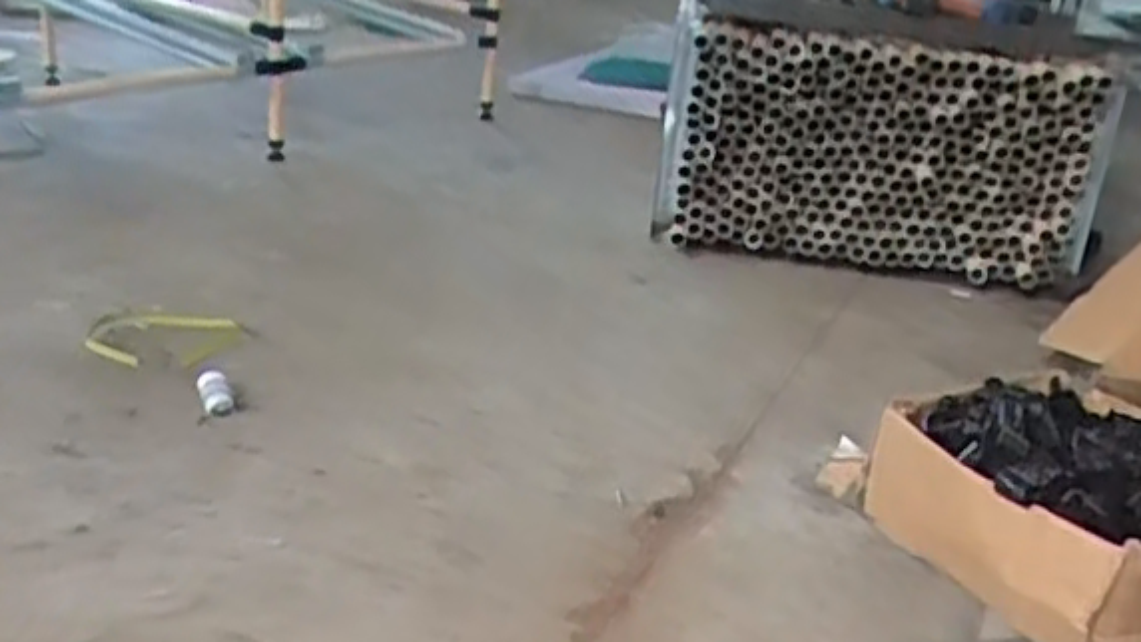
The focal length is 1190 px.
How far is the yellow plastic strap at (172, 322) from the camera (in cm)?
155.5
